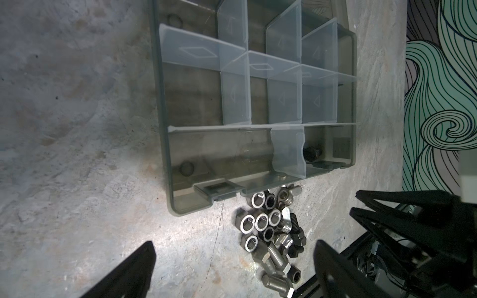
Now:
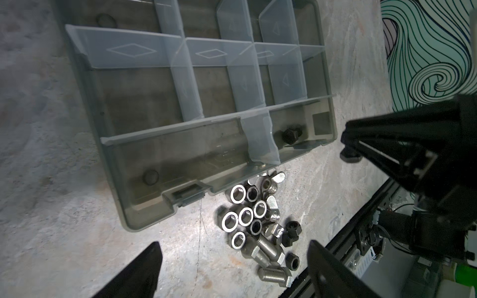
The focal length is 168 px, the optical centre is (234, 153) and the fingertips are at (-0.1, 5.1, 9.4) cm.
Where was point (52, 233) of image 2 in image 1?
[97, 203]
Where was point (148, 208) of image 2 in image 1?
[184, 196]
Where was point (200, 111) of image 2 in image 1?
[249, 117]
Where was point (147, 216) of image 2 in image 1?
[187, 204]
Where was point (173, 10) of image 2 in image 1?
[241, 24]
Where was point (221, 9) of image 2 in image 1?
[271, 27]
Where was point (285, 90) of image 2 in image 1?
[314, 110]
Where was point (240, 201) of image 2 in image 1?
[258, 206]
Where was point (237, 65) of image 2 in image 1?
[277, 80]
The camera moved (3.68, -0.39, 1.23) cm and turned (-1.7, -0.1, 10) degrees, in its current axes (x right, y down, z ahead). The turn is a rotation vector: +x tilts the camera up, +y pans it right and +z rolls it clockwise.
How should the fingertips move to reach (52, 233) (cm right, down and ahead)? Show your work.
Same point in image 1: (97, 203)
Lens distortion: small
With the camera's turn undone = (97, 203) rotated by (1.7, 0.1, -10) degrees = (109, 220)
Shift in x = 109 − 52 = 57 px
Pixels from centre = 109 − 234 = -125 px
Depth = (focal length × move right − pixels from centre × move ahead) / shift = (168 × 3.68 − (-125) × 1.23) / 57 = (618.24 − (-153.75)) / 57 = 771.99 / 57 = 13.5 cm
Right of the camera ≈ -14.8 cm
Down from the camera ≈ 6.1 cm
Offset = (right, down, depth) − fingertips = (-14.8, 6.1, 13.5) − (-0.1, 5.1, 9.4) = (-14.7, 1.0, 4.1) cm
Would closing now pinch that exact spot? no
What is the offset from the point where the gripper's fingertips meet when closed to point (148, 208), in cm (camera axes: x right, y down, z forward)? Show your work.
Same point in image 1: (184, 196)
Lens distortion: small
With the camera's turn undone = (184, 196) rotated by (1.7, 0.1, -10) degrees = (192, 199)
Shift in x = 192 − 148 = 44 px
Pixels from centre = 192 − 234 = -42 px
Depth = (focal length × move right − pixels from centre × move ahead) / shift = (168 × 3.68 − (-42) × 1.23) / 44 = (618.24 − (-51.66)) / 44 = 669.9 / 44 = 15.2 cm
Right of the camera ≈ -7.8 cm
Down from the camera ≈ 4.7 cm
Offset = (right, down, depth) − fingertips = (-7.8, 4.7, 15.2) − (-0.1, 5.1, 9.4) = (-7.7, -0.4, 5.8) cm
Would closing now pinch that exact spot? no
